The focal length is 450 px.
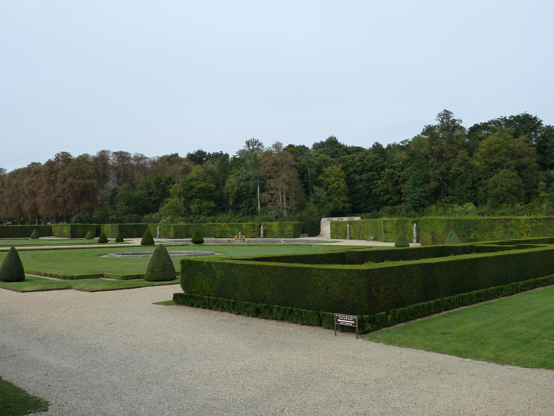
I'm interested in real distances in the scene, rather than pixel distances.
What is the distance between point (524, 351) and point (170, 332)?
18.2 ft

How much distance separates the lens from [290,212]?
202ft

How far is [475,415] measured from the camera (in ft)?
14.0

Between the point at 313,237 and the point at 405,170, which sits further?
the point at 405,170

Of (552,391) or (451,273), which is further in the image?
(451,273)

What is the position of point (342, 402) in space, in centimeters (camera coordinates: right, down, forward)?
(68, 200, 461)

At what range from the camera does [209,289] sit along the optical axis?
10.1 metres

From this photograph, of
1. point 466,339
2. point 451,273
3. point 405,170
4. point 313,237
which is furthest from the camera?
point 405,170

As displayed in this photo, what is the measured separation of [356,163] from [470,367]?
6479 centimetres

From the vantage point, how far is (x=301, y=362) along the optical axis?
6.00m

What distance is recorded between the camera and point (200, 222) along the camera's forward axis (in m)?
59.9

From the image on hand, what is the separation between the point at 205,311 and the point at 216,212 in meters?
59.5

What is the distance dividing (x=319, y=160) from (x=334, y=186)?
573cm

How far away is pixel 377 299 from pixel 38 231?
60.7 m

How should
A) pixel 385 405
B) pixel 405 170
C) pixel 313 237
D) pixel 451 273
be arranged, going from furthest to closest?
pixel 405 170
pixel 313 237
pixel 451 273
pixel 385 405

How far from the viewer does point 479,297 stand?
10.2 m

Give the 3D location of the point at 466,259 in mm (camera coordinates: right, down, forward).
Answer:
(4282, 1169, 10180)

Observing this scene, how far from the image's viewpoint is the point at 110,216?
219 ft

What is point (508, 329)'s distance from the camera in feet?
24.7

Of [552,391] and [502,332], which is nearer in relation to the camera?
[552,391]

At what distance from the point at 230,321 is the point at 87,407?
4281 millimetres

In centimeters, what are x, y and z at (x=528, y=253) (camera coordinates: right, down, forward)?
(698, 126, 1248)

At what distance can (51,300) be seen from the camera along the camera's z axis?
1130cm
